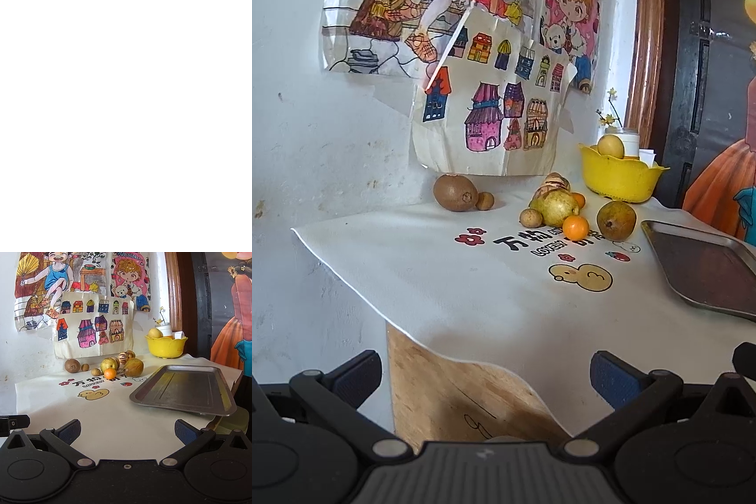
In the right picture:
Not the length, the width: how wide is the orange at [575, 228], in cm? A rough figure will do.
3 cm or so.
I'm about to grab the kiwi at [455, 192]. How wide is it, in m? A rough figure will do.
Best guess: 0.06 m.
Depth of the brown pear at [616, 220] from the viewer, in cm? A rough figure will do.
It's 39 cm away.
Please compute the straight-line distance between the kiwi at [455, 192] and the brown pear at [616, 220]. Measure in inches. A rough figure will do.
I get 8 in.
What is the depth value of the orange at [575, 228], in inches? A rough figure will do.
I'd say 15 in.
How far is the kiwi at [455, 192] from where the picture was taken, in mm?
Its depth is about 412 mm.
